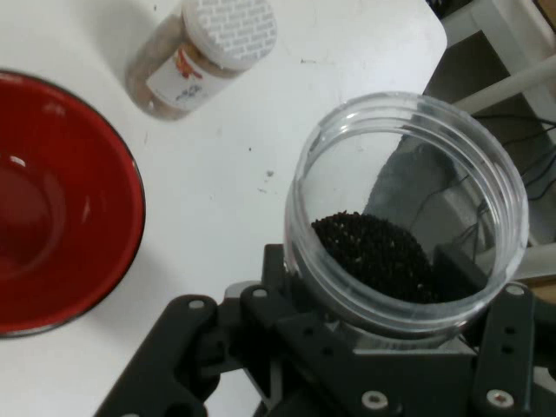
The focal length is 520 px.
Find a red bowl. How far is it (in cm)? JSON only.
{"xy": [51, 216], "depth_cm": 35.2}
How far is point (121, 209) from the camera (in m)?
0.340
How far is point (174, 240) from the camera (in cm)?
41.4
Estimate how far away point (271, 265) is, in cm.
16.8
